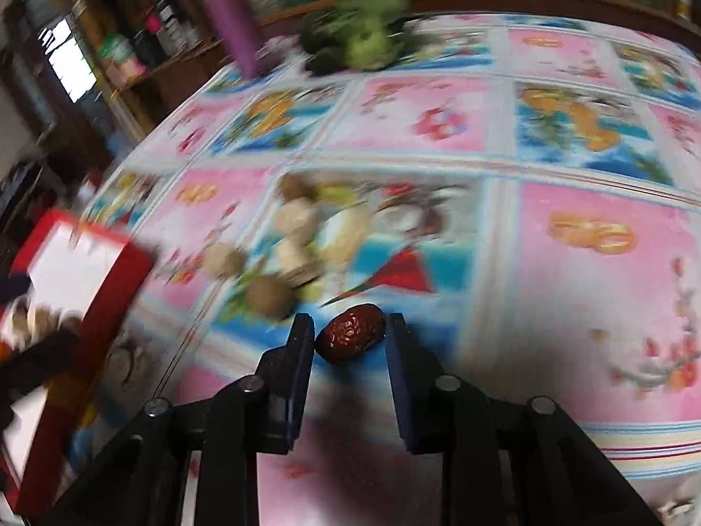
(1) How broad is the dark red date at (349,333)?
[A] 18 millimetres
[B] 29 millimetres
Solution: A
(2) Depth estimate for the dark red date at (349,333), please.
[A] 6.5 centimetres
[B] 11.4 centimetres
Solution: B
